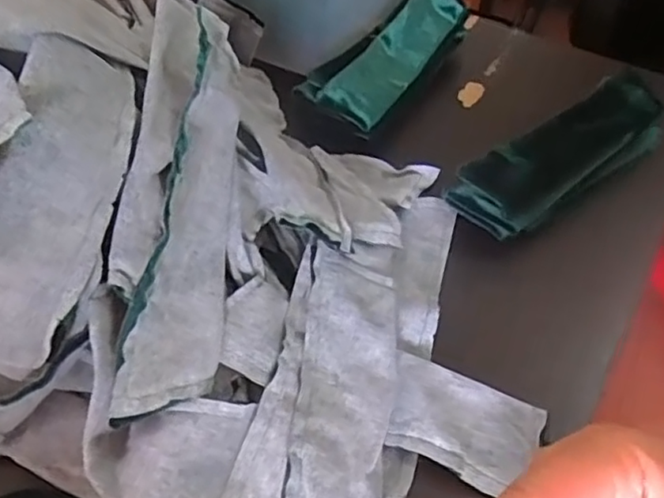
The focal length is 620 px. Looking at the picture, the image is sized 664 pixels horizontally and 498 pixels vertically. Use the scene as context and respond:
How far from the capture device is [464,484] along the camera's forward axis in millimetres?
303

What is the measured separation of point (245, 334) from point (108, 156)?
110 millimetres

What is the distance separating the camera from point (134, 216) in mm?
288

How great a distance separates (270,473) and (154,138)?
6.60 inches

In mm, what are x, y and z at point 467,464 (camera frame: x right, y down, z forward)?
(66, 105, 305)

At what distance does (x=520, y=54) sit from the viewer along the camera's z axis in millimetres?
578

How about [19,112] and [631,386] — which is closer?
[19,112]

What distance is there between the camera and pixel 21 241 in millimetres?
257

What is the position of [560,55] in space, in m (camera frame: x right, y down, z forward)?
(0.209, -0.176, 0.564)

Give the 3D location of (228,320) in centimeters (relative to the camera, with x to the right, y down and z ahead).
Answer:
(-5.3, 3.7, 32.1)

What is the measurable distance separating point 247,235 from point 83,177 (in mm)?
100

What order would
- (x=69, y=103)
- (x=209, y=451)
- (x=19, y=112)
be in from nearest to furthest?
(x=19, y=112)
(x=69, y=103)
(x=209, y=451)

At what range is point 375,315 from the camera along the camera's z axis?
1.119 feet

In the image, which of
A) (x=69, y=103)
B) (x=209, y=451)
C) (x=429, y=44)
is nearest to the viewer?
(x=69, y=103)

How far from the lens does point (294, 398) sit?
31.5cm

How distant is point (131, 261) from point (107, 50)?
101 mm

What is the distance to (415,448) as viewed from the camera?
12.04 inches

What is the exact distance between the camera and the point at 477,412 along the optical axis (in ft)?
1.072

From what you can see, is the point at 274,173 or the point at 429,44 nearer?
the point at 274,173

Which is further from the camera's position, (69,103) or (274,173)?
(274,173)

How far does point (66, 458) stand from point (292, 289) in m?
0.141

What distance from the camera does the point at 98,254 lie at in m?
0.275

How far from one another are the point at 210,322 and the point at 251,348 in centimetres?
2.5
